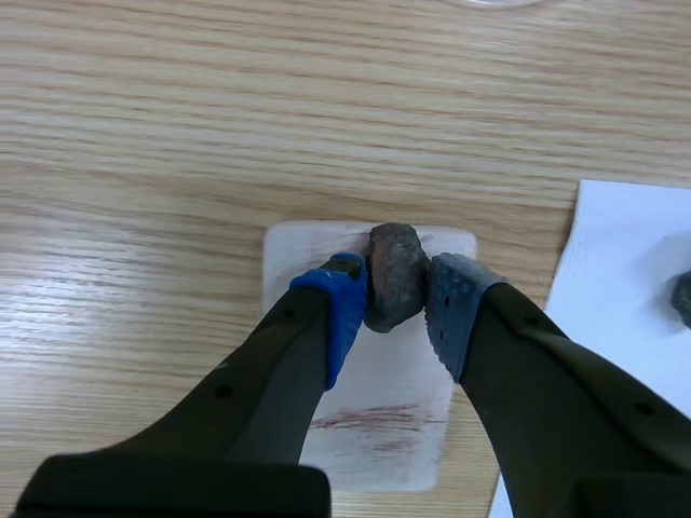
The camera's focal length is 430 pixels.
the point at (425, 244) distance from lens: 12.5 centimetres
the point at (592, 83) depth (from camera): 11.3 centimetres
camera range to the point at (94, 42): 10.7 centimetres
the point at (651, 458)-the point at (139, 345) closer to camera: The point at (651, 458)
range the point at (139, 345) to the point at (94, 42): 8.9 centimetres
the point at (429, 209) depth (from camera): 12.5 centimetres
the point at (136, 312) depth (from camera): 13.4 centimetres
